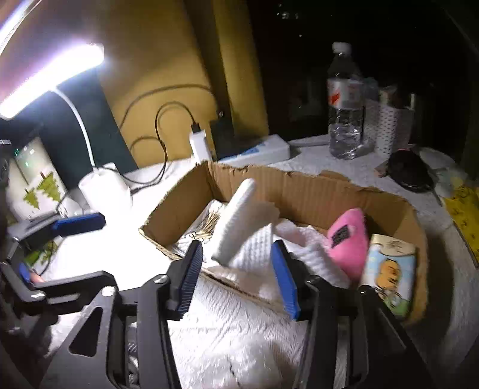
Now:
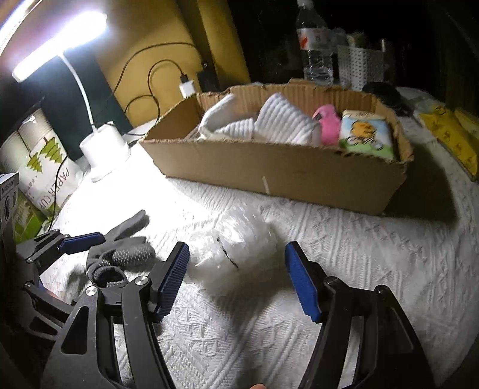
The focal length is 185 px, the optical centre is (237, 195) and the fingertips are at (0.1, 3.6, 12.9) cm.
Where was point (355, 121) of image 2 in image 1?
[384, 260]
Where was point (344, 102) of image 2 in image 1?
[375, 205]
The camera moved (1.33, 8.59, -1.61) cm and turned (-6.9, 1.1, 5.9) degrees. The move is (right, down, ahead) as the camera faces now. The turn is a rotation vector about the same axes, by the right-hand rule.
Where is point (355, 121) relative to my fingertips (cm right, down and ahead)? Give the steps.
Match in image 1: (384, 260)
Lens distortion: too large to triangulate
Estimated depth ≈ 12.2 cm
Right of the camera ≈ 9.9 cm
Down from the camera ≈ -6.2 cm
Offset = (right, down, depth) − fingertips = (9.9, -6.2, 12.2) − (0.1, 3.6, 12.9) = (9.8, -9.8, -0.7) cm
Between the fingers? no
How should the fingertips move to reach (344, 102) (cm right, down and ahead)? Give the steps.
Match in image 1: (375, 205)
Lens distortion: too large to triangulate
Estimated depth ≈ 16.9 cm
Right of the camera ≈ 12.5 cm
Down from the camera ≈ -10.9 cm
Offset = (right, down, depth) − fingertips = (12.5, -10.9, 16.9) − (0.1, 3.6, 12.9) = (12.4, -14.5, 4.0) cm
Between the fingers? no
